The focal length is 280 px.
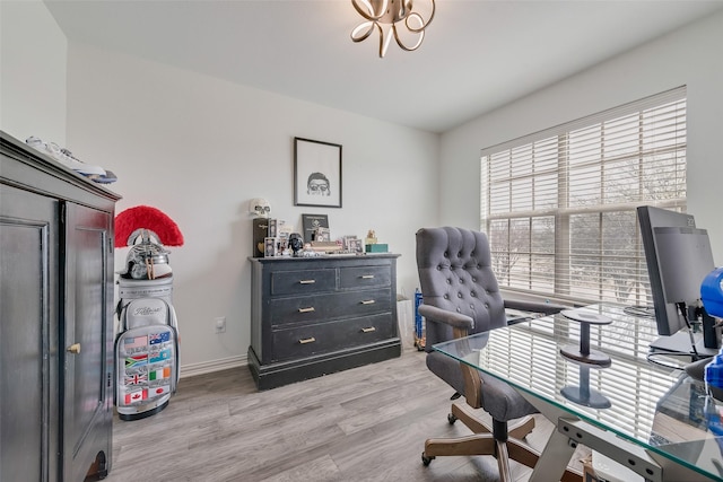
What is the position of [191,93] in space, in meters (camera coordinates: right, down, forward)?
(-1.42, -1.24, 2.37)

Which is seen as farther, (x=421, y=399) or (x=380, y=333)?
(x=380, y=333)

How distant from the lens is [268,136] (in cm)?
267

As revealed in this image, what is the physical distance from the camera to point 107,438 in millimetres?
1341

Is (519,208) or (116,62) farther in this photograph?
(519,208)

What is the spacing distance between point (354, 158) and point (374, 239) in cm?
92

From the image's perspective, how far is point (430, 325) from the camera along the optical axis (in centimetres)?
152

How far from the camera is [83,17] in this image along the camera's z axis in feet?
5.84

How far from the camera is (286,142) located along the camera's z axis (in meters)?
2.75

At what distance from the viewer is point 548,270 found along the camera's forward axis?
2.63 m

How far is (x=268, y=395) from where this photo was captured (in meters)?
2.06

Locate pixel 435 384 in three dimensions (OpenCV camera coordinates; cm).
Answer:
(58, 112, 221)

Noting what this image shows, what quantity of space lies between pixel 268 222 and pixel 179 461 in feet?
5.51

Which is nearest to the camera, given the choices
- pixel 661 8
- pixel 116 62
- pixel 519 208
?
pixel 661 8

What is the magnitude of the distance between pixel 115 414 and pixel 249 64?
2649 millimetres

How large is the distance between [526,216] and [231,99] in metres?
3.00

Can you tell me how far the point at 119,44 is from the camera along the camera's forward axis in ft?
6.70

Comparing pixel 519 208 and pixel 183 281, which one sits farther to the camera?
pixel 519 208

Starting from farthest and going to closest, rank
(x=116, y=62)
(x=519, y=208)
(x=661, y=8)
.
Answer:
(x=519, y=208) > (x=116, y=62) > (x=661, y=8)

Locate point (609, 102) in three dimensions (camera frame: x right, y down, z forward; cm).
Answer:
(192, -107, 219)

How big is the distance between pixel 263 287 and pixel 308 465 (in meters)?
1.20

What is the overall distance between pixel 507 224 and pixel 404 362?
5.86 ft

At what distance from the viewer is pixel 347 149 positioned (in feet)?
10.1
